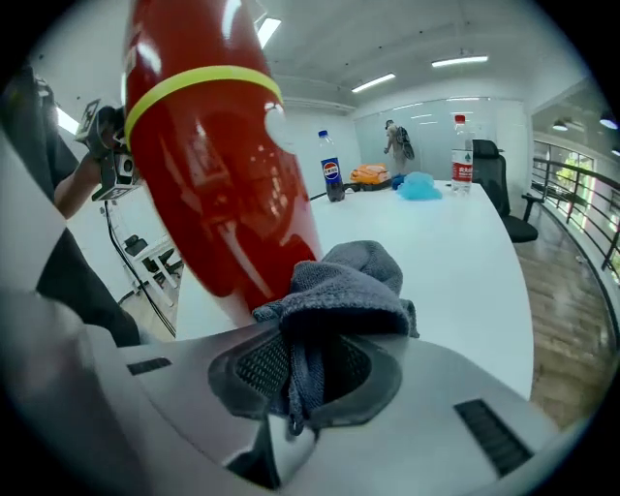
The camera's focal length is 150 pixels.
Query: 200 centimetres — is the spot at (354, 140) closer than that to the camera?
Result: no
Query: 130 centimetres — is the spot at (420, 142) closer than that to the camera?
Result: no
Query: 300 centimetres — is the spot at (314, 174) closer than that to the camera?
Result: no
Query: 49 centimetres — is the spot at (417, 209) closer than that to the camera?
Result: yes
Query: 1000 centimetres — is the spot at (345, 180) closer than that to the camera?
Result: yes
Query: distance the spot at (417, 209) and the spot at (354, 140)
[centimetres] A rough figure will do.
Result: Estimated: 569 centimetres.
